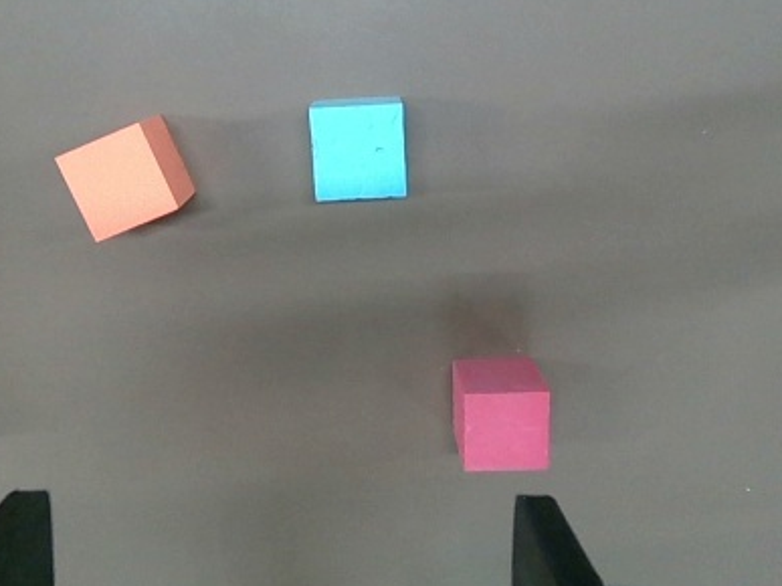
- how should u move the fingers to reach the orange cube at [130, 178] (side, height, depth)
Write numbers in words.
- Twelve centimetres to the left / six centimetres up / thirty-four centimetres forward
